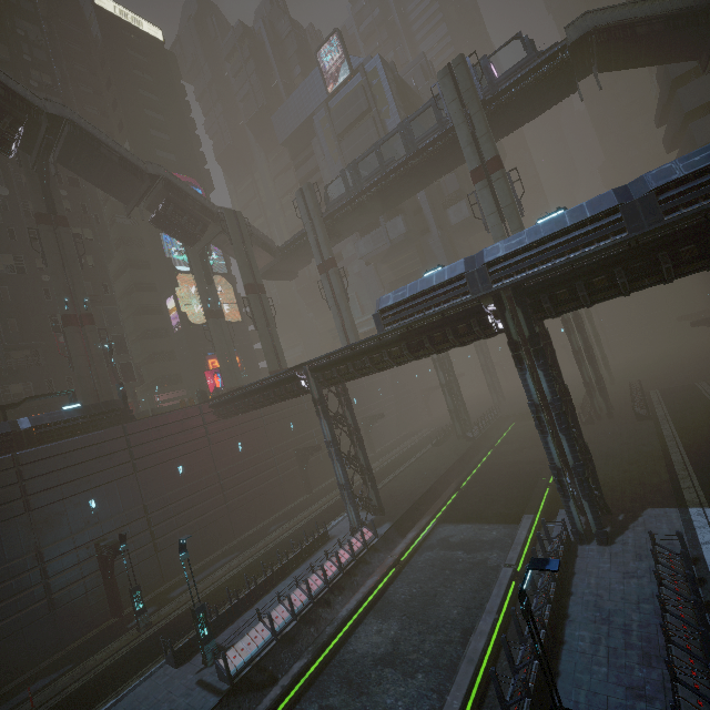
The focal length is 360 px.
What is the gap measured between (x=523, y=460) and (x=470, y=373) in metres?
47.5

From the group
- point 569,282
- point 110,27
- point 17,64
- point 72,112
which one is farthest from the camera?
point 110,27

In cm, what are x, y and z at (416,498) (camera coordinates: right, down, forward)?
(470, 1097, 2711)

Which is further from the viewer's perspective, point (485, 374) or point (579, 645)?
point (485, 374)

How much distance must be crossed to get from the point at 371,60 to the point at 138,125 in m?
31.1

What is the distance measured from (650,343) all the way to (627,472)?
50.7m

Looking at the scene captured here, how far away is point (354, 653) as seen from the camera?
1521cm

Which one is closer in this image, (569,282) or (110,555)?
(569,282)

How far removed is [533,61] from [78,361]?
1620 inches

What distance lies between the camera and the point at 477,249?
177 ft

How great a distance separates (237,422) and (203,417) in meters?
3.34

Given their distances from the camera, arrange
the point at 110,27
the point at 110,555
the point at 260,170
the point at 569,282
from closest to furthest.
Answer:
the point at 569,282
the point at 110,555
the point at 110,27
the point at 260,170

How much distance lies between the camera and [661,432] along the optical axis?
2538 cm

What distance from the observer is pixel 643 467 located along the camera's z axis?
69.3ft

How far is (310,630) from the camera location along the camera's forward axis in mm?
16766

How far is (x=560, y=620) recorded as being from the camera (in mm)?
12352

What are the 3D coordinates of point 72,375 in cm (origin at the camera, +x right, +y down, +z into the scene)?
(-2712, 197, 3409)

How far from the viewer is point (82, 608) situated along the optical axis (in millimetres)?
22141

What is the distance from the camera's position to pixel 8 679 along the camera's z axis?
63.0 feet

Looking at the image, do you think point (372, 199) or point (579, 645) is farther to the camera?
point (372, 199)

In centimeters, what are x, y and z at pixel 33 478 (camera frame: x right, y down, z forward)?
(-1999, 770, 2209)

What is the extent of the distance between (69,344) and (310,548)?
2515 cm

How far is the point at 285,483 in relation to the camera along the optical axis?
3591cm
